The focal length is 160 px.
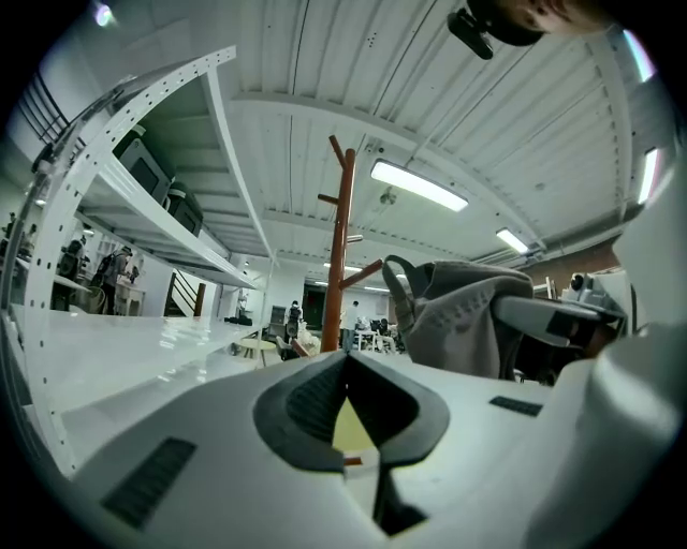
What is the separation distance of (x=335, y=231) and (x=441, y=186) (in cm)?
162.2

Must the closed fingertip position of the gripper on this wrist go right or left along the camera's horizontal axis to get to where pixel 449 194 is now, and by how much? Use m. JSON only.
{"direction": "right", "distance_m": 1.081}

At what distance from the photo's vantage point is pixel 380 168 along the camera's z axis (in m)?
1.274

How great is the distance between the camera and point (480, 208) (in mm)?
1924

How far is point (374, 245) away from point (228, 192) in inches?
122.14

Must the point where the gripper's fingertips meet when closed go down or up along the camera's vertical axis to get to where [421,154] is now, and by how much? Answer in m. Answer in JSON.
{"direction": "up", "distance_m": 1.121}

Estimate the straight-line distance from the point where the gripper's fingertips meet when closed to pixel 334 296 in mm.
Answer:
197

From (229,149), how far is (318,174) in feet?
4.960

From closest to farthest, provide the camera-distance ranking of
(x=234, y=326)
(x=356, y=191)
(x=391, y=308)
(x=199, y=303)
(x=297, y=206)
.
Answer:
1. (x=234, y=326)
2. (x=356, y=191)
3. (x=297, y=206)
4. (x=199, y=303)
5. (x=391, y=308)

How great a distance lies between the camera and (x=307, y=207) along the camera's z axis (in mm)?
2485

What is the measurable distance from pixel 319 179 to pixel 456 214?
2.158m

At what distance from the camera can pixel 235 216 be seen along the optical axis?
3.301 feet

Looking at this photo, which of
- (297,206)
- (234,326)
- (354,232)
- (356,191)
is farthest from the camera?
(354,232)

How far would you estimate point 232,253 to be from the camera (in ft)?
5.870

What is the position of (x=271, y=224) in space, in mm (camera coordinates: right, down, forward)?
(-1418, -965, 2945)

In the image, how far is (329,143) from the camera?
4.546 ft

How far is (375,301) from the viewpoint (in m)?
4.906

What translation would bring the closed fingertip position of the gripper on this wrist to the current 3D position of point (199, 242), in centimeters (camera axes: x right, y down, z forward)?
(-54.2, -16.8, 36.8)

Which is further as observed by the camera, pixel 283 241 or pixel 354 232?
pixel 283 241

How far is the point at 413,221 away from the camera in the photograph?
2.564m

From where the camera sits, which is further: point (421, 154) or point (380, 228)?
point (380, 228)

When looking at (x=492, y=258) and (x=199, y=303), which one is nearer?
(x=492, y=258)

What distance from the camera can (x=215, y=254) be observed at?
24.12 inches

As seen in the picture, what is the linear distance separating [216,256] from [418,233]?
3.126m

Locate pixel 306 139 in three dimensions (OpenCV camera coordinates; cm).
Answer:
(-37.6, -136.4, 134.8)

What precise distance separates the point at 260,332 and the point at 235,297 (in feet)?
1.848

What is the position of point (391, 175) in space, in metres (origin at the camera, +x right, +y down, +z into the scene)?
(0.437, -0.905, 1.320)
